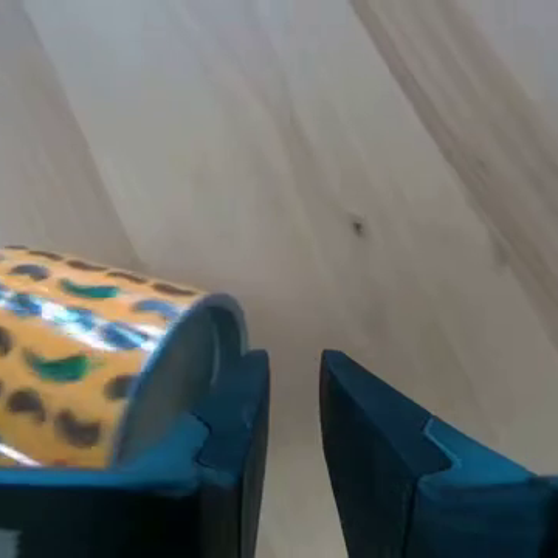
side-to-side offset of the yellow can at <47, 380> from fingertips
I need it in cm. Leave out the unit. Use signs: + is right.
Answer:
-5
Tell me the distance between the camera and the yellow can at <47, 380>. I need it in cm. Leave out the unit.
Answer:
9
